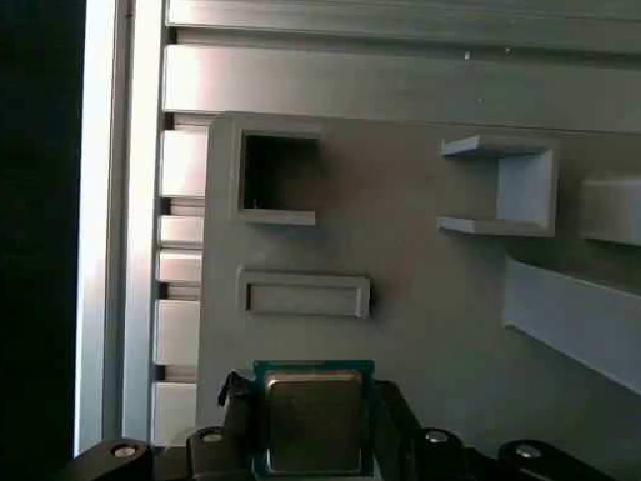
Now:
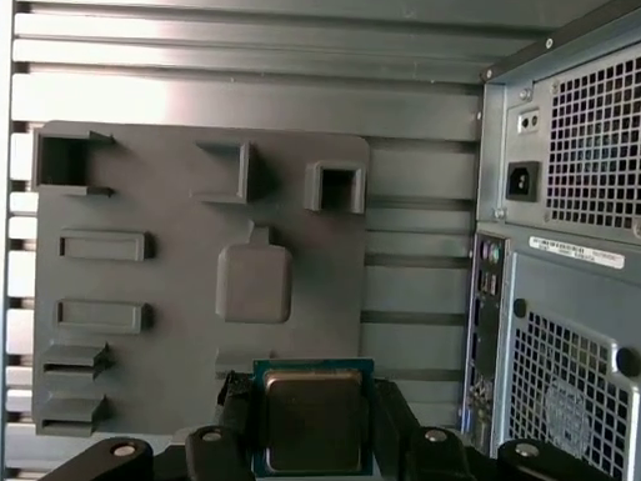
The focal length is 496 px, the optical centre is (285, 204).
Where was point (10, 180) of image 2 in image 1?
[159, 198]
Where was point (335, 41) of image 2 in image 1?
[620, 4]
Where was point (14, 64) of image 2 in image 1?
[166, 32]
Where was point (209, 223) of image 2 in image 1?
[451, 260]
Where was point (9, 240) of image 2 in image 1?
[156, 283]
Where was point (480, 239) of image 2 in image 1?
out of view
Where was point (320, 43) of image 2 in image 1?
[599, 6]
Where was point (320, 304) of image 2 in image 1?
hidden
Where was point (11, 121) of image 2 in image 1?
[161, 116]
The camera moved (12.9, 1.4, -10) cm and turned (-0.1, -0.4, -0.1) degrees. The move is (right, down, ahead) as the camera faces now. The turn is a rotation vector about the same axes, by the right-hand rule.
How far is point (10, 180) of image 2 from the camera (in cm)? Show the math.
Same point in image 1: (159, 198)
Lens distortion: small
Corrected for the turn = (159, 198) rotated by (0.1, 0.4, 0.1) degrees = (163, 197)
Shift in x = 163 − 10 = 153 px
Pixels from centre = 163 − 285 = -122 px
Depth = (focal length × move right − pixels from centre × move ahead) ÷ shift = (496 × 12.9 − (-122) × (-10)) ÷ 153 = (6398.4 − 1220) ÷ 153 = 5178.4 ÷ 153 = 33.8 cm
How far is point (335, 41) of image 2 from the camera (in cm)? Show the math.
Same point in image 1: (620, 4)
Lens distortion: small
Corrected for the turn = (620, 4) rotated by (0.1, 0.4, 0.1) degrees = (626, 3)
Shift in x = 626 − 335 = 291 px
Pixels from centre = 626 − 285 = 341 px
Depth = (focal length × move right − pixels from centre × move ahead) ÷ shift = (496 × 12.9 − 341 × (-10)) ÷ 291 = (6398.4 − (-3410)) ÷ 291 = 9808.4 ÷ 291 = 33.7 cm
